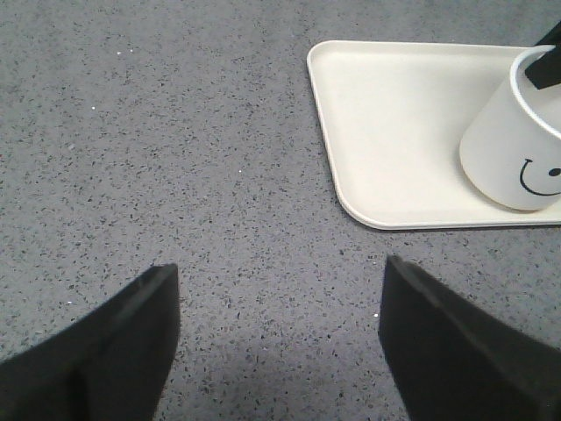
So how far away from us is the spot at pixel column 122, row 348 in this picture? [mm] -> Its depth is about 80 mm.
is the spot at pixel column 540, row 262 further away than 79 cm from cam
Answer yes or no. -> no
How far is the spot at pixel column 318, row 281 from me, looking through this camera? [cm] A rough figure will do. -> Close to 29 cm.
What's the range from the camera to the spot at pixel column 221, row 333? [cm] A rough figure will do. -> Looks like 26 cm.
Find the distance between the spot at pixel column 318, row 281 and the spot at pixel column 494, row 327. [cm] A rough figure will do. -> Around 21 cm, point to point.
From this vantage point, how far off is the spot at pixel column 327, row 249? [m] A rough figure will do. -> Approximately 0.30 m.
